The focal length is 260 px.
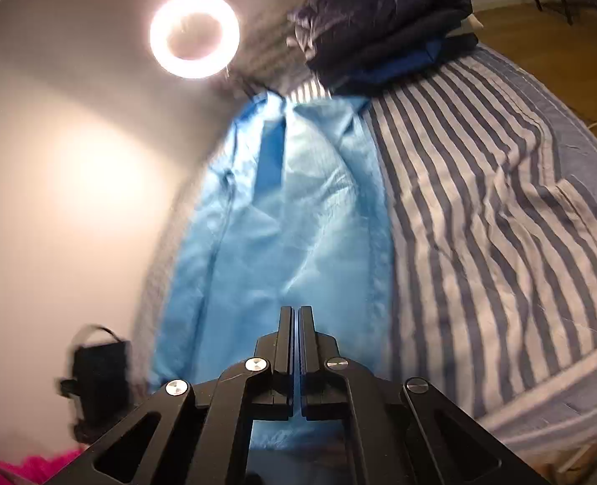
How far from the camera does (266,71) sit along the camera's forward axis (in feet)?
3.637

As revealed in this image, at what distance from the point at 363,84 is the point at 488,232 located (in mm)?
293

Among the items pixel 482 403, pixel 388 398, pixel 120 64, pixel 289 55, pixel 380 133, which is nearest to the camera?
pixel 388 398

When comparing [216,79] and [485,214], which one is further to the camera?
[216,79]

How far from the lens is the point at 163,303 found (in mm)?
537

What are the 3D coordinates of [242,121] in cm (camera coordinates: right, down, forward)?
(-17.0, -36.9, 70.2)

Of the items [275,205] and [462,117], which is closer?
[462,117]

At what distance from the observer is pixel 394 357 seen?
18.5cm

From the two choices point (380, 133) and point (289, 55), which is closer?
point (380, 133)

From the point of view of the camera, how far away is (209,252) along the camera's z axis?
464mm

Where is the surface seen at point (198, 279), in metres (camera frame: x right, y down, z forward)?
(-0.185, 0.068, 0.445)

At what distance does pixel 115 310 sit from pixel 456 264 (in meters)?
0.819

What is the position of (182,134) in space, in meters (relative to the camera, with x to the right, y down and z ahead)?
(-0.512, -0.484, 0.984)

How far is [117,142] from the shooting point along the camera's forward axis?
0.718 meters

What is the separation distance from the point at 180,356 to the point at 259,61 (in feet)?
4.304

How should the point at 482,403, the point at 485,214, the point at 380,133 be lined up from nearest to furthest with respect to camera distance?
1. the point at 482,403
2. the point at 485,214
3. the point at 380,133

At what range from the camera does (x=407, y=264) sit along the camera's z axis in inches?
8.63

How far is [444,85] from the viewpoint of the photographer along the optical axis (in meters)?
0.281

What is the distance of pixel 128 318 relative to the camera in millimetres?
629

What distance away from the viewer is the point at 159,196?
0.837m

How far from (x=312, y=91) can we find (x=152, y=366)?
0.753 m

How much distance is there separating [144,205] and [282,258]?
705 millimetres

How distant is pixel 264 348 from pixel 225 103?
1497mm
